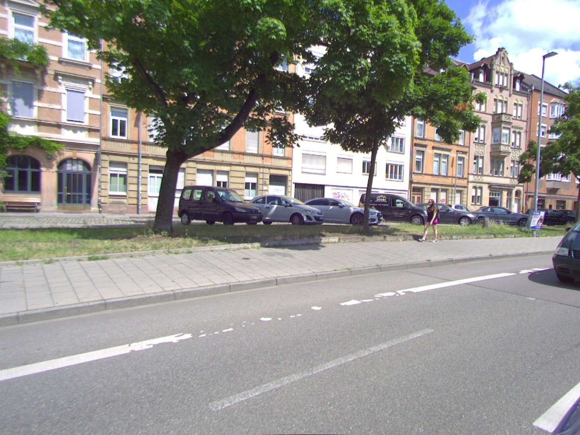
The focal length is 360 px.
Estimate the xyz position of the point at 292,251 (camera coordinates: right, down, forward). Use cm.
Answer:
(7, 89, 982)

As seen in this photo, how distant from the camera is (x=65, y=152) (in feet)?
75.2

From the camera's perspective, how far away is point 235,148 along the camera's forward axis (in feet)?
91.2

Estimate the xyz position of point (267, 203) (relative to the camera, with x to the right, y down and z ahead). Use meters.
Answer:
(-1.04, -0.65, 16.88)

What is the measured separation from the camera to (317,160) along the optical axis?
103 ft

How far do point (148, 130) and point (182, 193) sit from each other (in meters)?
7.40

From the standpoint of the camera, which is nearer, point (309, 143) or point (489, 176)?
point (309, 143)

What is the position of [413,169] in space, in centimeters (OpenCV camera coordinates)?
(1273, -473, 3643)

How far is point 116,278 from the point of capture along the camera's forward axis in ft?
21.4

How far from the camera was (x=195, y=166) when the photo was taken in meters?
26.5

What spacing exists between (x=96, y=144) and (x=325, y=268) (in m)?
20.9

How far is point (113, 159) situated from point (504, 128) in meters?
41.1

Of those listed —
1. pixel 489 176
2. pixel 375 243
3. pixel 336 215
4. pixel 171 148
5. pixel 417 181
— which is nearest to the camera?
pixel 171 148

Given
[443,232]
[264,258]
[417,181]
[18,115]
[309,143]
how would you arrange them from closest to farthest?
[264,258] → [443,232] → [18,115] → [309,143] → [417,181]

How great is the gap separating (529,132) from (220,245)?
4847cm

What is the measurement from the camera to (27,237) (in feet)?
30.6

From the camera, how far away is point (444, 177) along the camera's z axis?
126 feet

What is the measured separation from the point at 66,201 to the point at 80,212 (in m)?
2.13

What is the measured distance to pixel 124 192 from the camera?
24753 millimetres

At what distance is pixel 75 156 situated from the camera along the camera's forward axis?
76.0 feet

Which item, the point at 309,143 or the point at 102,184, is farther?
the point at 309,143

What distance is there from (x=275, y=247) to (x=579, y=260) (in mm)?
7091

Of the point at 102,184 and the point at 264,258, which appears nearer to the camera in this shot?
the point at 264,258
